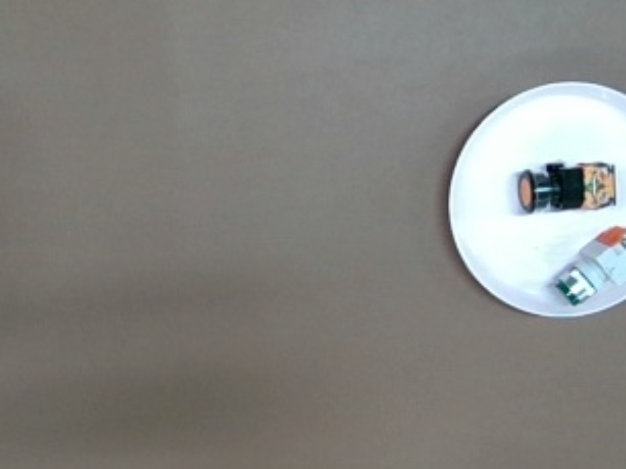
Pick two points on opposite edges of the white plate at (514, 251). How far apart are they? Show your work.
Actual size ≈ 18.3 cm
Edge pixels: (566, 82), (566, 315)
Size in the image = 315 − 82 = 233 px
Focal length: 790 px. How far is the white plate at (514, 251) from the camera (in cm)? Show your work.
Distance from the camera = focal length × actual size ÷ size in the image = 790 × 18.3 ÷ 233 = 62.0 cm
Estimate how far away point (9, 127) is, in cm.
63.5
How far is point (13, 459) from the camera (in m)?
0.673
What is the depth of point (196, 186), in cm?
63.8
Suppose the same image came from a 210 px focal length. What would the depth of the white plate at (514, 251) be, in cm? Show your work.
Distance from the camera = focal length × actual size ÷ size in the image = 210 × 18.3 ÷ 233 = 16.5 cm
